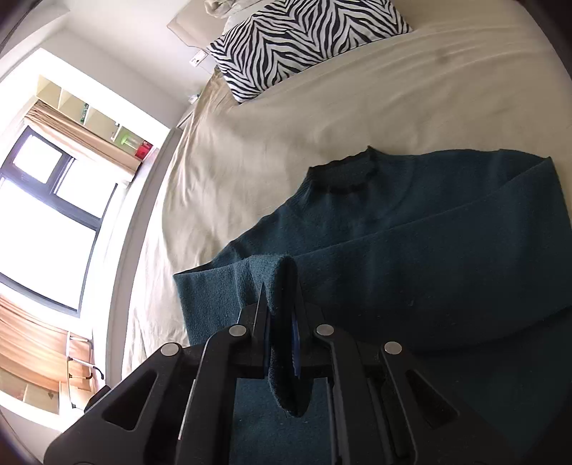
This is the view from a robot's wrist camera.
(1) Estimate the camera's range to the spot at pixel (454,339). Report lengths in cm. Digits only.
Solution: 12.3
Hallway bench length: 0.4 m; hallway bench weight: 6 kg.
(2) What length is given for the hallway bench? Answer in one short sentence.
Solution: The hallway bench is given as 0.4 m long.
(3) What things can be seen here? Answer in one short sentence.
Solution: There is a bed with a garment on it, a patterned pillow, a window, curtains and the black gripper.
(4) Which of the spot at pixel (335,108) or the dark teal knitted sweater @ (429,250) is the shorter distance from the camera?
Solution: dark teal knitted sweater @ (429,250)
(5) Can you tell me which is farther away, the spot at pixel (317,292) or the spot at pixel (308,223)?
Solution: spot at pixel (308,223)
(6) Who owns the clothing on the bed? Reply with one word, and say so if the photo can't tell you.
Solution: Unknown
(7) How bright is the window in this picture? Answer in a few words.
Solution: Very bright and washed out.
